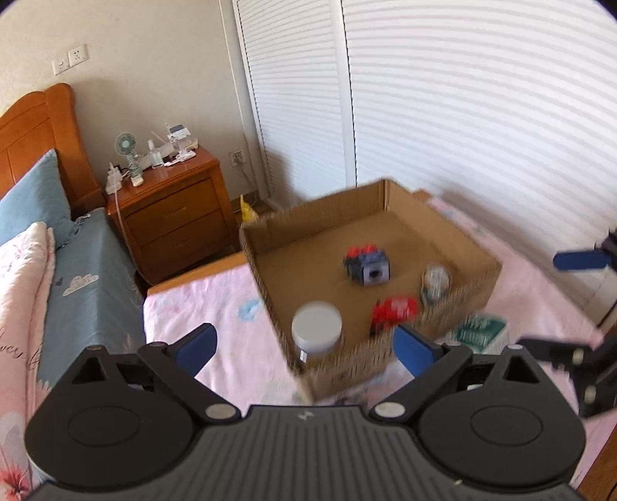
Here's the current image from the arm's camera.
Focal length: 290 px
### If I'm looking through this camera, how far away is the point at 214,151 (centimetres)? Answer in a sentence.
The z-distance from the camera to the point at 214,151 is 137.9 centimetres.

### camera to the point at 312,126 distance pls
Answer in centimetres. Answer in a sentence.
The distance from the camera to the point at 312,126 comes out to 97.7 centimetres.

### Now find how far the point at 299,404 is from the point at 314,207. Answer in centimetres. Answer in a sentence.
Measured point to point, the point at 314,207 and the point at 299,404 are 27.5 centimetres apart.

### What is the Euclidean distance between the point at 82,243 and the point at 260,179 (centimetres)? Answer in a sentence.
The segment joining the point at 82,243 and the point at 260,179 has a length of 105.6 centimetres.

